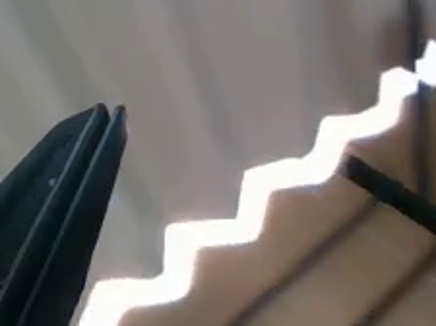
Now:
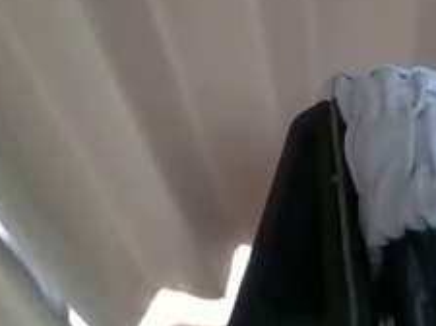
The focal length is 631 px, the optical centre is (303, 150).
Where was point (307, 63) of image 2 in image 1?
out of view
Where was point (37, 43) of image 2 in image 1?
out of view
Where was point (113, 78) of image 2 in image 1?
out of view
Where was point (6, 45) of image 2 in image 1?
out of view
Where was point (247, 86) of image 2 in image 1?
out of view
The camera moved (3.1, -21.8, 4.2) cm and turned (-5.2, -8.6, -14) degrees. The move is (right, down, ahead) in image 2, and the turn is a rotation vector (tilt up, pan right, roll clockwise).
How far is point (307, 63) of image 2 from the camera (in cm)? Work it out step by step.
Same point in image 1: out of view, so can't triangulate
Depth ≈ 75.1 cm
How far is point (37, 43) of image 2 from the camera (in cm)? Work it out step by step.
Same point in image 1: out of view, so can't triangulate
Depth ≈ 58.8 cm
